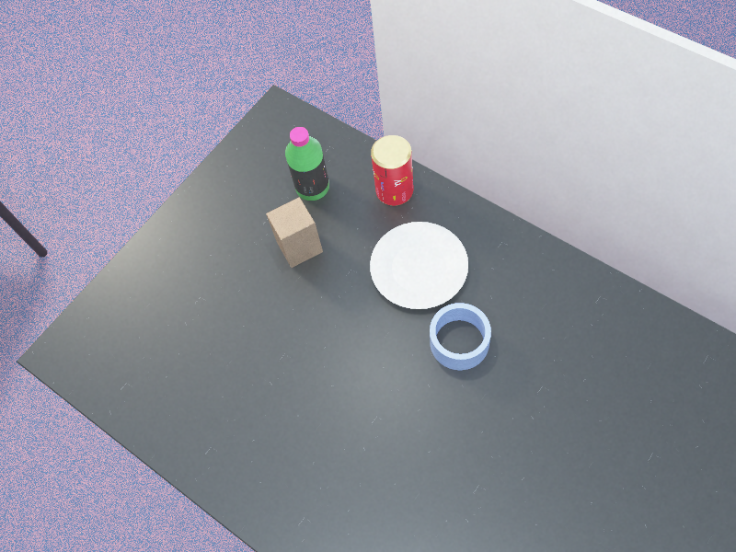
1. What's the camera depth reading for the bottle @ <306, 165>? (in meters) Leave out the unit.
1.28
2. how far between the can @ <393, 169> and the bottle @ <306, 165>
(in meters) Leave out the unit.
0.14
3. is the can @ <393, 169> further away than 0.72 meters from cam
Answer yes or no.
yes
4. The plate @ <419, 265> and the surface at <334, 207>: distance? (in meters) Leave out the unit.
0.19
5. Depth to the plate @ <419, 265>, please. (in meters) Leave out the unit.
1.30
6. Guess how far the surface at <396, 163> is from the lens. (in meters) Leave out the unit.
1.25
